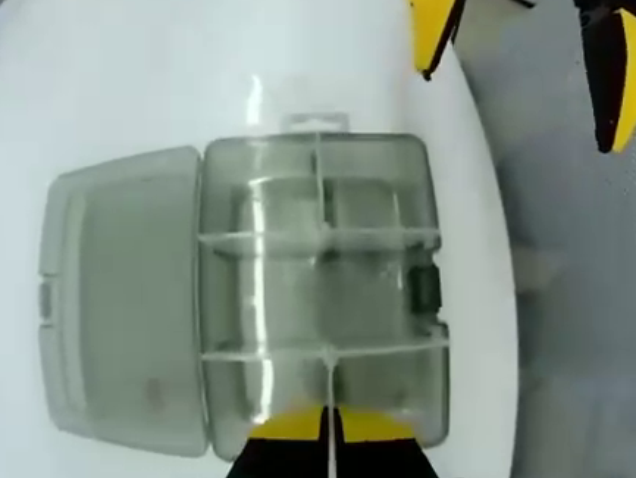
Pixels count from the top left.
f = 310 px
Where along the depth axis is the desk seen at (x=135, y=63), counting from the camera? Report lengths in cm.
22.5 cm

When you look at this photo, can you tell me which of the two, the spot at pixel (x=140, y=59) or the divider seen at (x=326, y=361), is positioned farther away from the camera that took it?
the spot at pixel (x=140, y=59)

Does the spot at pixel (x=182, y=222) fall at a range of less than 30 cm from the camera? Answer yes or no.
yes

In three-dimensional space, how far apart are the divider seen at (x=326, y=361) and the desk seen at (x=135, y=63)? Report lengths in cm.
30.3 cm

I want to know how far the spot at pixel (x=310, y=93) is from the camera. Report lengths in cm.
21.8 cm

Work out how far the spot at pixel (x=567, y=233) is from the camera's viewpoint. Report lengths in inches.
7.3 in

